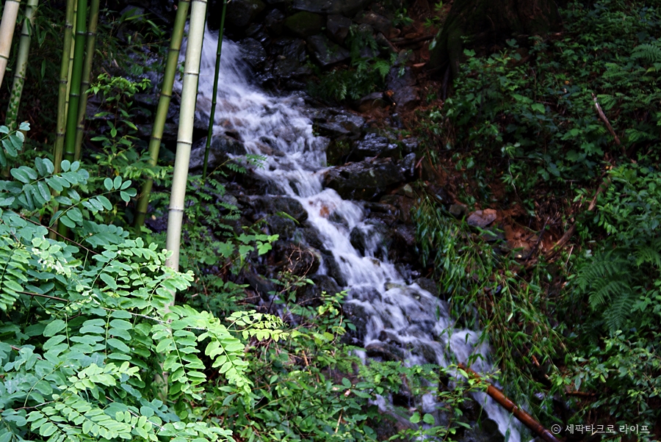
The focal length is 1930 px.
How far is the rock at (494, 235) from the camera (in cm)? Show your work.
Edges: (482, 237), (503, 232)
Actual size ≈ 14.3 cm
Size in pixels = √((503 − 482)² + (237 − 232)²) = 22 px
Distance from the camera = focal length × actual size / size in pixels = 1930 × 14.3 / 22 = 1254.5 cm
